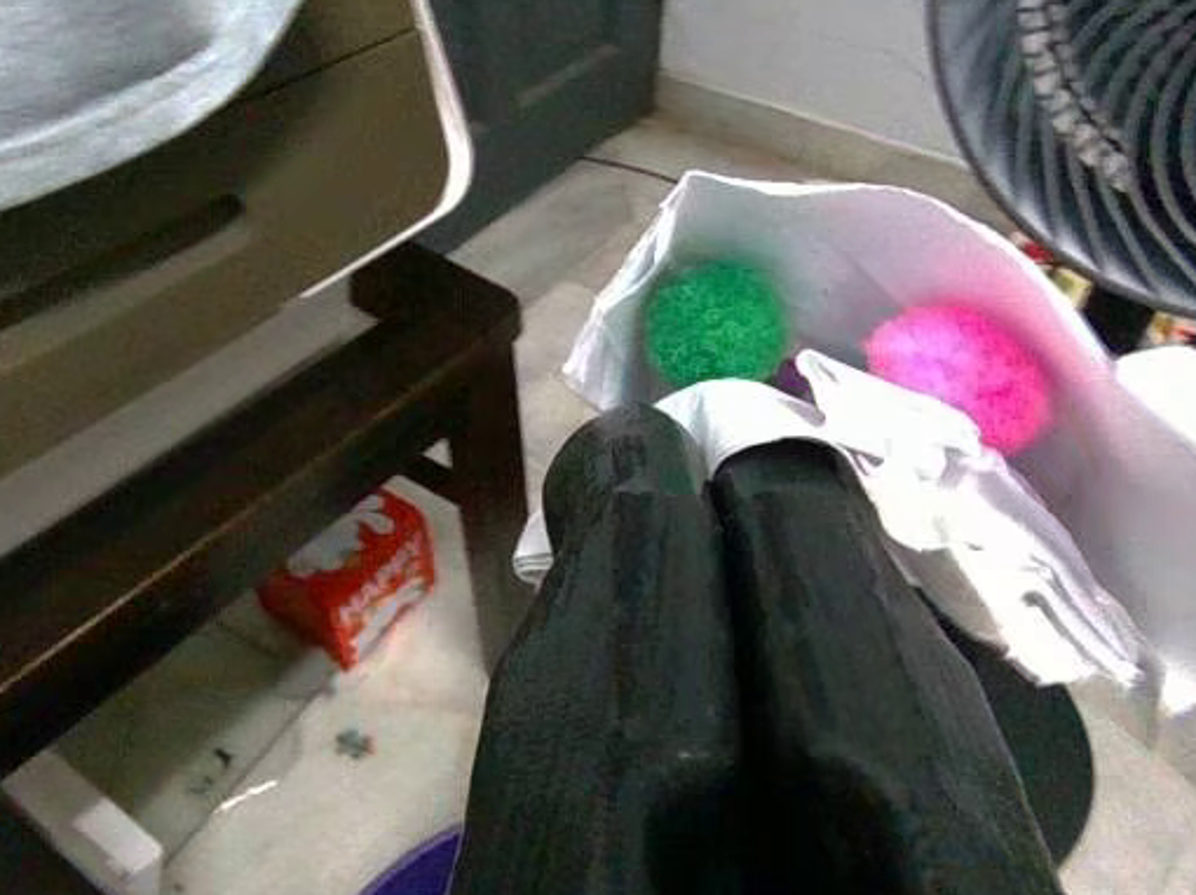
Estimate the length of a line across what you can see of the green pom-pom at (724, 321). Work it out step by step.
Physical size ≈ 1.8 cm
Edges: (641, 329), (781, 316)
Size in pixels = √((781 − 641)² + (329 − 316)²) = 141 px
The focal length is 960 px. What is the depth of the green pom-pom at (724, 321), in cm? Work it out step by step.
Distance from the camera = focal length × physical size / size in pixels = 960 × 1.8 / 141 = 12.3 cm
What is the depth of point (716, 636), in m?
0.07
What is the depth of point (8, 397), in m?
0.32
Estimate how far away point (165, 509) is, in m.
0.45
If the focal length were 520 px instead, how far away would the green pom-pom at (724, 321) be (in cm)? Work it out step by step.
Distance from the camera = focal length × physical size / size in pixels = 520 × 1.8 / 141 = 6.6 cm
